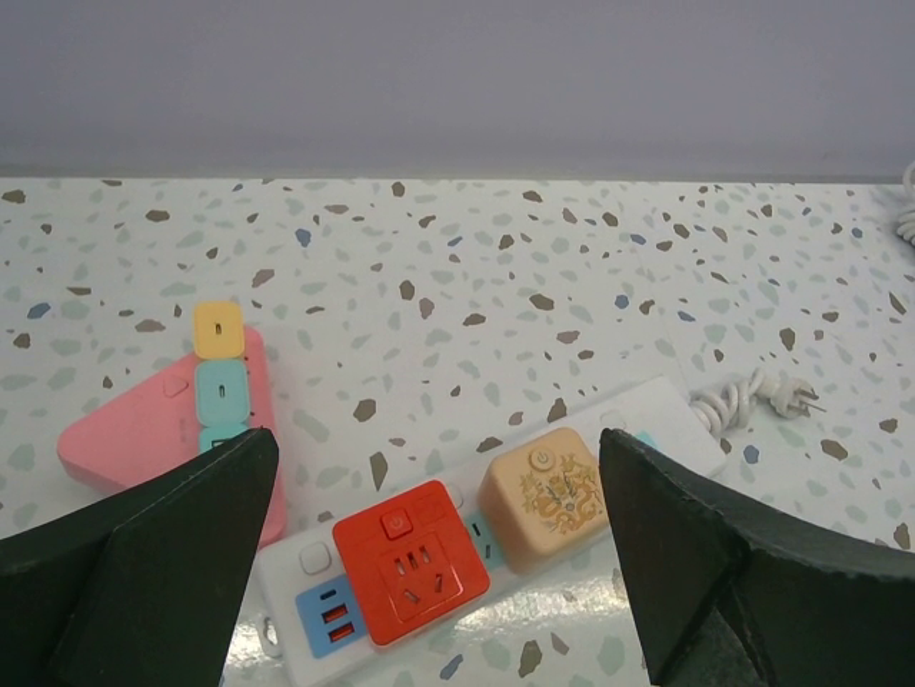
The pink block at (140, 435) lands on which side, left or right, if the image is flipped top-to-bottom? Answer: left
Treated as a south-up map, would the pink block at (140, 435) lie to the south of the red cube socket at (415, 566)? Answer: yes
To find the pink block at (140, 435) in the image after spotting the beige cube at (541, 494), should I look left or right? Answer: left
